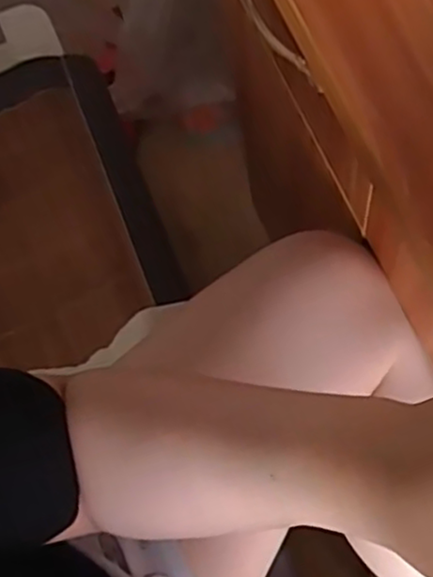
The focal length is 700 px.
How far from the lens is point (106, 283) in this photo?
28.10 inches

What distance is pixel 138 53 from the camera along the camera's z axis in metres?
0.93

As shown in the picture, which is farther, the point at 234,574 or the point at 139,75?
the point at 139,75

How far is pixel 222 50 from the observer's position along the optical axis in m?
0.96

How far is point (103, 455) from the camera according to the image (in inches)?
13.99

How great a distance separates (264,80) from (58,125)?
0.34m

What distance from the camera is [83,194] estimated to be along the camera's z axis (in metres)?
0.74

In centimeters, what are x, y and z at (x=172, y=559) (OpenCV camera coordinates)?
(-3.2, 19.5, 48.8)

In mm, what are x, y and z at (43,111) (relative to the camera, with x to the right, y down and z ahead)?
(-167, -169, 765)

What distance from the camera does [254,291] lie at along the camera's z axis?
520 millimetres

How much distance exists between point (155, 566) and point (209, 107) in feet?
2.42

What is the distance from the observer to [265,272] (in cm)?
52.2

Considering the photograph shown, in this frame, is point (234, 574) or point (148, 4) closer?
point (234, 574)

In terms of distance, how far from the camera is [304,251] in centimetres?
51.9

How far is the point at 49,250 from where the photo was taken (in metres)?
0.72

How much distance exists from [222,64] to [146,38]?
0.11 metres

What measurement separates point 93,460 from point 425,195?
214mm

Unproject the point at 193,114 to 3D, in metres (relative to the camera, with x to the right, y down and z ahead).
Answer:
(-0.027, -0.239, 1.064)

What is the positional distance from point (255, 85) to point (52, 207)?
15.51 inches

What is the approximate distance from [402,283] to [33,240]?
381mm
